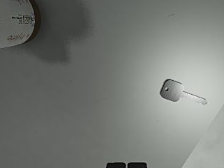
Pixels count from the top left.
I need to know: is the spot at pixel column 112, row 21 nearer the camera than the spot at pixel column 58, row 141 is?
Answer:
yes
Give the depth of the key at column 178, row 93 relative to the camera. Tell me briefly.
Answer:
The camera is 9.2 inches from the key at column 178, row 93.
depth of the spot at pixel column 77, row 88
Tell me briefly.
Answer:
That's 9.7 inches.
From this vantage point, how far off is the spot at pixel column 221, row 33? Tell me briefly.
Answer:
8.5 inches or so.
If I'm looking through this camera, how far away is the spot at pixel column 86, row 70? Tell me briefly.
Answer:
The depth is 9.4 inches.
